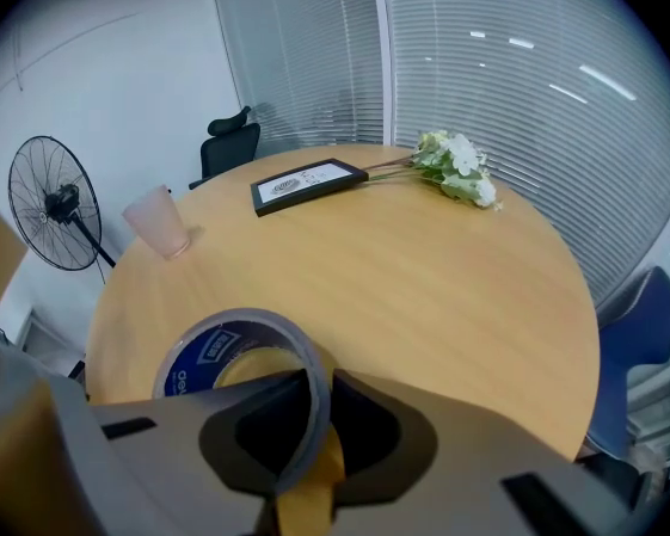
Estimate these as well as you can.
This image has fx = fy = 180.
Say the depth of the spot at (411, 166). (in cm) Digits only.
40.6
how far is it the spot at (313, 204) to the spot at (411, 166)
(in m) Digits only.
0.293
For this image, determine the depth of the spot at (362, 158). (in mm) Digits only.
496
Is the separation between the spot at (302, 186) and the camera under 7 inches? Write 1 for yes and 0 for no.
0
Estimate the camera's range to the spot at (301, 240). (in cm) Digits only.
22.1
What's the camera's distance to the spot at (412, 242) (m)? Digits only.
0.206
